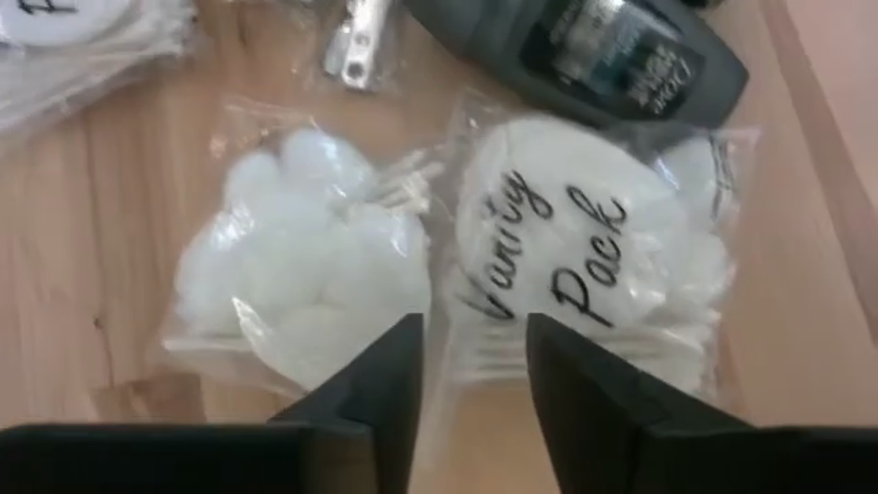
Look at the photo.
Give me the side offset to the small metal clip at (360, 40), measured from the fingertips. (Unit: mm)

left 40 millimetres

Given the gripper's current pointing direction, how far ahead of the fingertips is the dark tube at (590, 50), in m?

0.041 metres

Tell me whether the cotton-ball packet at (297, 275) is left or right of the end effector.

left

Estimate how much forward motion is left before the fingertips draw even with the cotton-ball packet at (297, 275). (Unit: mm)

16 millimetres

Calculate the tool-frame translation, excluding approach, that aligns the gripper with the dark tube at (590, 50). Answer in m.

right 0.032 metres, then up 0.066 metres

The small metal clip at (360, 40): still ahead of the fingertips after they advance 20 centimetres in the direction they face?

no

